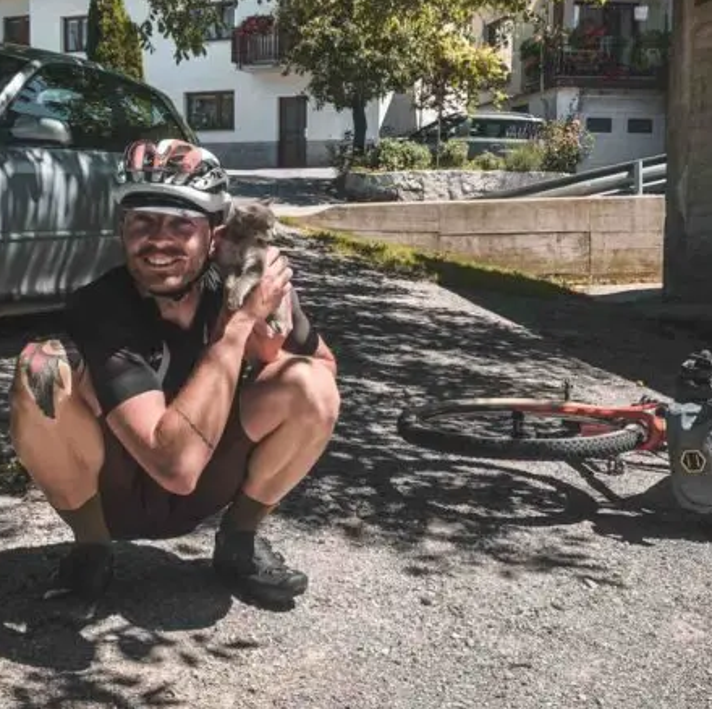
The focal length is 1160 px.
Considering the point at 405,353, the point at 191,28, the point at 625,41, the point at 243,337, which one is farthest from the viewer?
the point at 625,41

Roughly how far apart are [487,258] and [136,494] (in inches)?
538

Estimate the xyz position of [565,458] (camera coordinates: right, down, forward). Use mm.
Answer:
(859, 427, 4833)

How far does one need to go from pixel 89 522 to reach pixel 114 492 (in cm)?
11

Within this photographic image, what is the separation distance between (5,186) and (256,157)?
32.3 metres

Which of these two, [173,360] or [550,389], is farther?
[550,389]

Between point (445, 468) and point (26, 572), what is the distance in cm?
221

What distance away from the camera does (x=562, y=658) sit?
3469mm

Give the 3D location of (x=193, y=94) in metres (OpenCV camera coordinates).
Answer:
(-5.48, -8.75, 38.83)

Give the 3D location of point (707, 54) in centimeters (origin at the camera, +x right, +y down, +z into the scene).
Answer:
(340, -290, 1128)

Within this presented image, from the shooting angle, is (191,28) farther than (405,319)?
Yes

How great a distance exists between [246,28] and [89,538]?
32.8m

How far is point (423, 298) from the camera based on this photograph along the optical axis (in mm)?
11182

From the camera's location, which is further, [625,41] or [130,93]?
[625,41]

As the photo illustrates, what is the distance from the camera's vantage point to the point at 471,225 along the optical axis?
54.1 feet

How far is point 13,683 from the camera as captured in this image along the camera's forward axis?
3076 mm

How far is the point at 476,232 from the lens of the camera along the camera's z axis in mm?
16505

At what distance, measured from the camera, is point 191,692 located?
3121 mm

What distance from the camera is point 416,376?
748cm

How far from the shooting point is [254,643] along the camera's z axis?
11.3 ft

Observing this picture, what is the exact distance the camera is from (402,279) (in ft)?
40.3

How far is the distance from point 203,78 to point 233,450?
36.7m

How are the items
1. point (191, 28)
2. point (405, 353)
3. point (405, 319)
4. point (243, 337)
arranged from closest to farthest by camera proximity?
1. point (243, 337)
2. point (405, 353)
3. point (405, 319)
4. point (191, 28)
